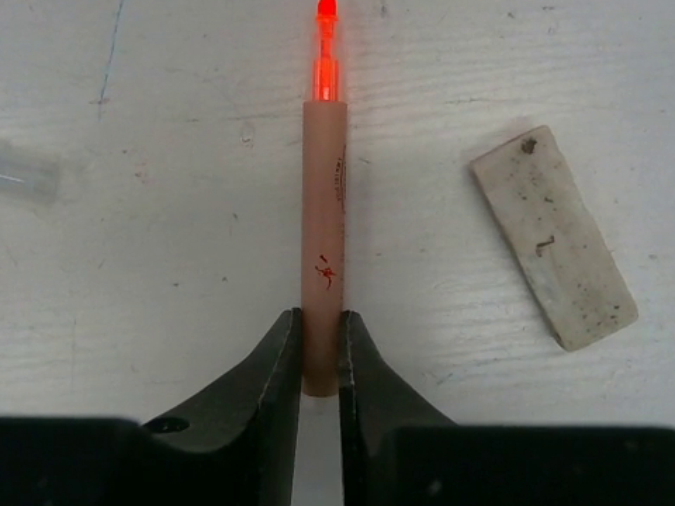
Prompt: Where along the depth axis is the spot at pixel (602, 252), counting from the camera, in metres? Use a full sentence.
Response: In this image, the depth of the spot at pixel (602, 252) is roughly 0.132 m.

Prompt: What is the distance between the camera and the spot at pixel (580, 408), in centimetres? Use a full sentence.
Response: The camera sees the spot at pixel (580, 408) at a depth of 14.8 cm.

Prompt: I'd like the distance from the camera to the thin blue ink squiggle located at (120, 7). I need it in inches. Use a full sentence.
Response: The z-distance from the camera to the thin blue ink squiggle located at (120, 7) is 5.6 in.

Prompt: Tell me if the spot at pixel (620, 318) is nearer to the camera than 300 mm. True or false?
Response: true

